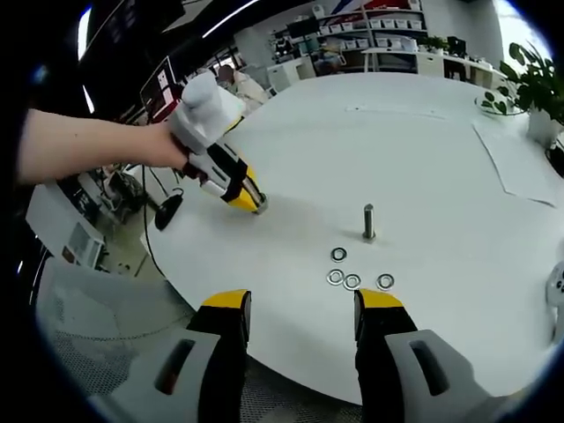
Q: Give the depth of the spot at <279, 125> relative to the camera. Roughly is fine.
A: Approx. 53 cm.
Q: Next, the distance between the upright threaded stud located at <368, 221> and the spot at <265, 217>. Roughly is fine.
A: Approx. 17 cm.
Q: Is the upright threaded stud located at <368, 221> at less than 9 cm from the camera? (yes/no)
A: No.
